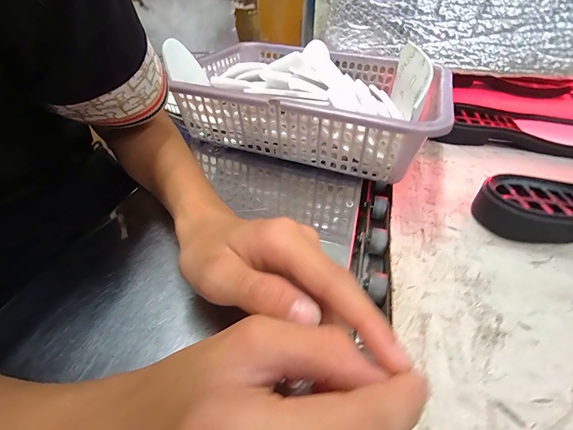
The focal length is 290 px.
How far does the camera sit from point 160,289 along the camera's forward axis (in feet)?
0.717

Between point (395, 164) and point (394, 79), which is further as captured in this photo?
point (394, 79)

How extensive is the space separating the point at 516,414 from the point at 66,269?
381 millimetres

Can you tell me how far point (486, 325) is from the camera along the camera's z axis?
229 millimetres

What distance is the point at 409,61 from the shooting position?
385mm

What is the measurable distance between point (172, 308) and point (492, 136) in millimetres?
504

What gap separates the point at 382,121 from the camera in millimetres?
261

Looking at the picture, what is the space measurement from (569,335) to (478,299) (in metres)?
0.063

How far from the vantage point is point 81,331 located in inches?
7.64

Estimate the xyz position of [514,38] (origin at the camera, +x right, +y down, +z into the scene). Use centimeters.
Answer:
(29.1, -22.5, 37.6)

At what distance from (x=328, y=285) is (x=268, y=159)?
26.0 centimetres

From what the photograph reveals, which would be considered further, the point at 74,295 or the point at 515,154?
the point at 515,154

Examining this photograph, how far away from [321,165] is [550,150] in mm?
362

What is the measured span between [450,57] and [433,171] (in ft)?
0.547

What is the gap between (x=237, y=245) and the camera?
16.2 cm

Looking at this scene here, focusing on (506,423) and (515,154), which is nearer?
(506,423)

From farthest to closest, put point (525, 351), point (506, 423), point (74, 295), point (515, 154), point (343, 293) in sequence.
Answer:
1. point (515, 154)
2. point (74, 295)
3. point (525, 351)
4. point (506, 423)
5. point (343, 293)

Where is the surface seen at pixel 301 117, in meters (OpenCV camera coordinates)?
(0.015, -0.098, 0.297)

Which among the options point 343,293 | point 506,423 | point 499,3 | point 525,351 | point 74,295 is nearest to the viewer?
point 343,293

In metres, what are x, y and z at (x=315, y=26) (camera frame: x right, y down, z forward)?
(0.045, -0.289, 0.452)

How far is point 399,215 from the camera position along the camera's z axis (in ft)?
1.072

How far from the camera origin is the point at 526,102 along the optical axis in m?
0.636

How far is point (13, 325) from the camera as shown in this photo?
0.238m
